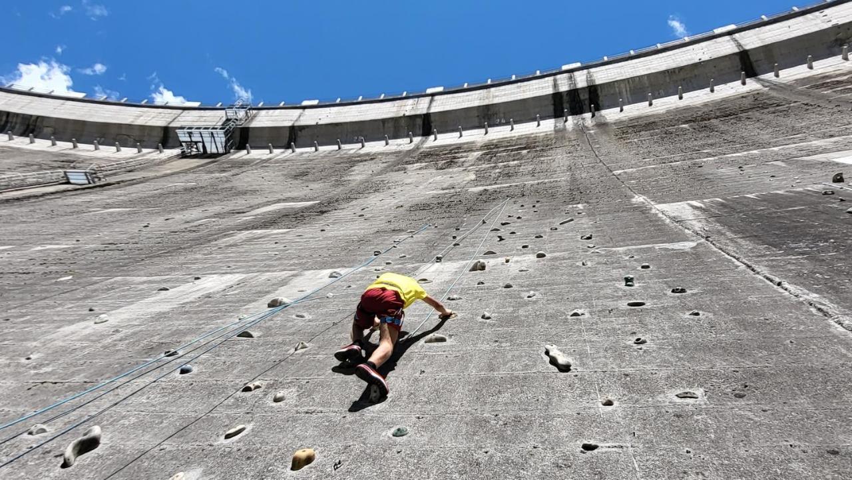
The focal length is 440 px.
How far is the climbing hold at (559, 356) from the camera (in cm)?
403.1
